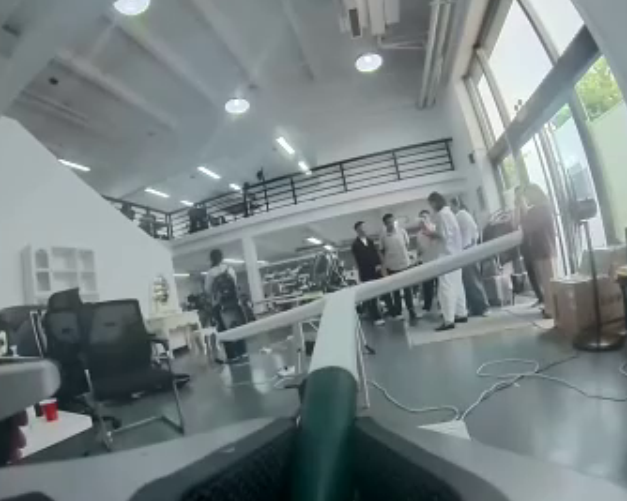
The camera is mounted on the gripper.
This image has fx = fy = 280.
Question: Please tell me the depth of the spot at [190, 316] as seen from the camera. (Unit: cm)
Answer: About 514.9 cm

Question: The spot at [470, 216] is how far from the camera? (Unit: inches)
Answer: About 136.5 in

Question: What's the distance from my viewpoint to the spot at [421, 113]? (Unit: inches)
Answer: About 238.4 in

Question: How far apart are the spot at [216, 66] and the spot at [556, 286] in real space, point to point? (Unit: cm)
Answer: About 734.1 cm

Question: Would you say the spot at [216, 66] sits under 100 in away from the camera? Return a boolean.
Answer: False

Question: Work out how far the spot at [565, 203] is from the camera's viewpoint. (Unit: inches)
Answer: About 108.7 in

